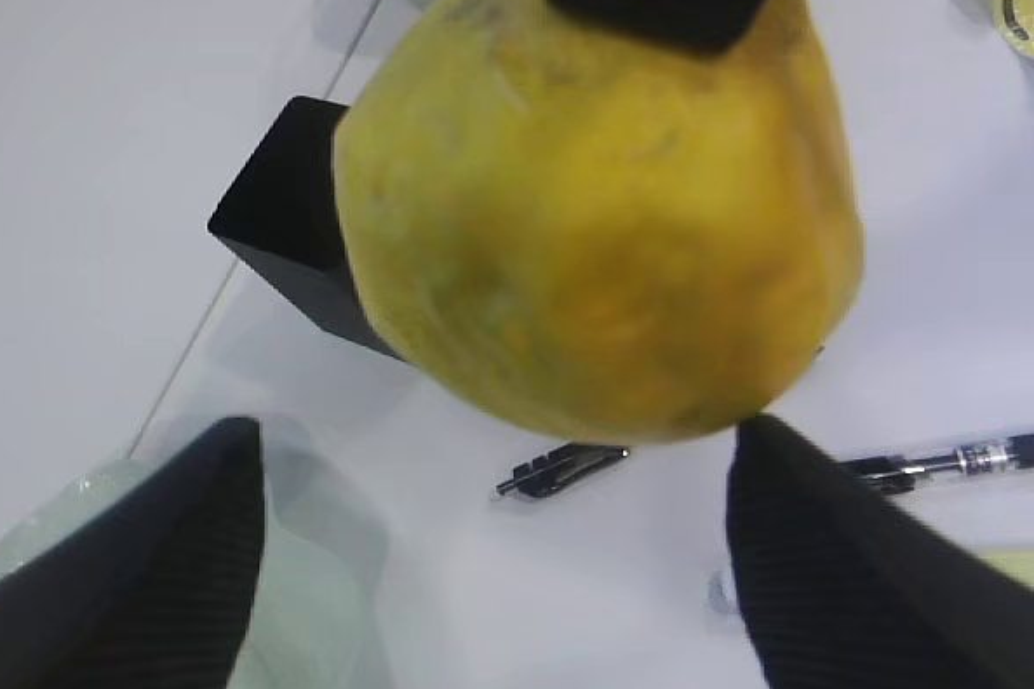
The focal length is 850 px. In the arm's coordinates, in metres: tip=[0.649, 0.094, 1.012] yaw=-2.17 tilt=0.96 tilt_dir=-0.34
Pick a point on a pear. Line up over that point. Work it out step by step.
Pear: at (601, 211)
Where the gripper would land: (706, 666)
Offset right in the image ≈ 0.026 m (as if seen from straight overhead; perspective puts the point's pixel left of the landing spot)
Offset up in the image ≈ 0.010 m
Image right, in the arm's axes = (cos(yaw), sin(yaw)) = (cos(-2.17), sin(-2.17)) = (-0.564, -0.826)
Image up, in the arm's axes = (-sin(yaw), cos(yaw)) = (0.826, -0.564)
Move = offset right × image right + offset up × image up = 0.026 × (-0.564, -0.826) + 0.010 × (0.826, -0.564) = (-0.006, -0.027) m
Target = tip + move = (0.649, 0.094) + (-0.006, -0.027) = (0.643, 0.067) m
Length of the move = √((-0.006)² + (-0.027)²) = 0.028 m
Lined up already (within 0.02 m)? 0.028 ≥ 0.02, so no
